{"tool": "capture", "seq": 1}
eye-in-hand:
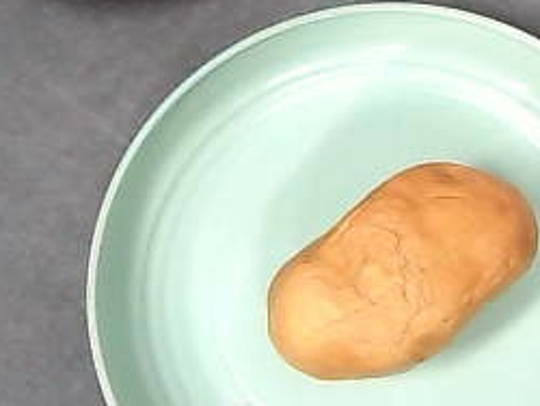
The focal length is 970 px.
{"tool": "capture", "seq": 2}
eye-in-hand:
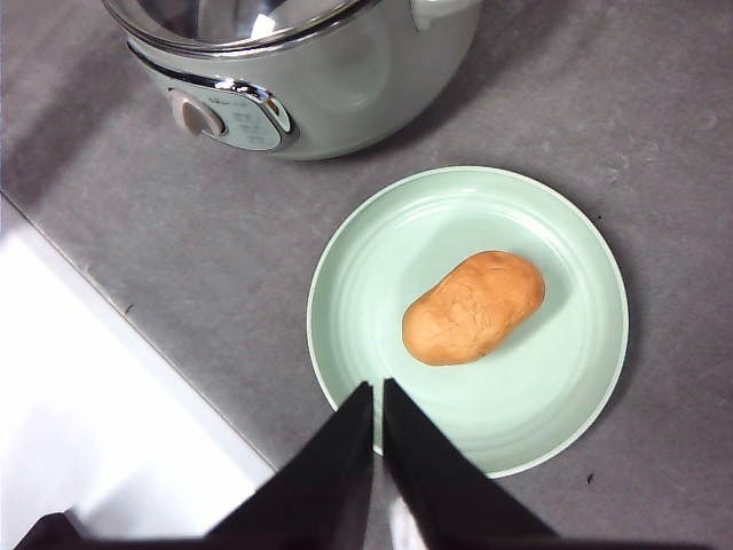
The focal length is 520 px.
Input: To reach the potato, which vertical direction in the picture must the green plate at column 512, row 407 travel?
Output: up
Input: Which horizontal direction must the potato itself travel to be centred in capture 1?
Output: left
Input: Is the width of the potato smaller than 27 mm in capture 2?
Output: no
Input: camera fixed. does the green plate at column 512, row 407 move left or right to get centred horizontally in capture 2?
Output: left
